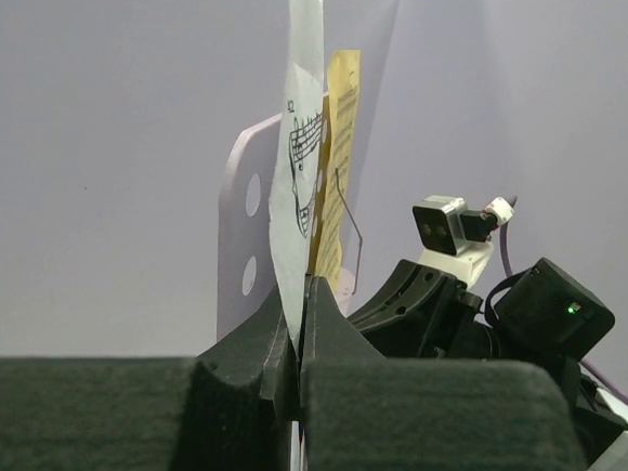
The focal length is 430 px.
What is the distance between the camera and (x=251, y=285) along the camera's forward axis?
0.685 ft

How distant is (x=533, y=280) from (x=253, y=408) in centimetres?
28.7

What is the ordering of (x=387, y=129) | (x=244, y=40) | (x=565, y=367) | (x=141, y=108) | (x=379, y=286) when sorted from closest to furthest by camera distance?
(x=565, y=367) < (x=141, y=108) < (x=244, y=40) < (x=387, y=129) < (x=379, y=286)

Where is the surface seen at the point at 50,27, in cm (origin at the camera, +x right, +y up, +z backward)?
(-34.3, 27.1, -55.3)

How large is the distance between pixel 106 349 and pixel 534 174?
2.741 ft

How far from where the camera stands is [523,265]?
0.77m

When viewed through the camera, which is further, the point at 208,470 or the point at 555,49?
the point at 555,49

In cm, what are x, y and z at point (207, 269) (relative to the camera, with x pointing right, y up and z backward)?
(-21.5, -6.8, -86.2)

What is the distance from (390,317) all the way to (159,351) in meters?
0.70

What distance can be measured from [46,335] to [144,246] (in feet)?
0.69

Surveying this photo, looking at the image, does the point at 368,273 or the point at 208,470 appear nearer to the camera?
the point at 208,470

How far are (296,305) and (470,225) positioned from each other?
0.25 m

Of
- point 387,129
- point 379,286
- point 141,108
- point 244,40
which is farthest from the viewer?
point 379,286

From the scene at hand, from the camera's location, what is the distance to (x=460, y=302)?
0.29 metres

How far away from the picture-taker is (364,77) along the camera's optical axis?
937mm

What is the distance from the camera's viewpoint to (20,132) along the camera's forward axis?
57.7 cm

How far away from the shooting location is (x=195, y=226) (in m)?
0.81

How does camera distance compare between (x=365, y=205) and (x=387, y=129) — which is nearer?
(x=387, y=129)

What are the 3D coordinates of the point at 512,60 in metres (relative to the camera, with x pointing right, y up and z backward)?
(0.355, 0.314, -0.742)

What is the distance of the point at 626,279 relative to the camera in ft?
2.15

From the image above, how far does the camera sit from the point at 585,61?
0.66 meters

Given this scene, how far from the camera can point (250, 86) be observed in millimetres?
768

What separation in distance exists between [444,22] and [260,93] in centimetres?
39.9
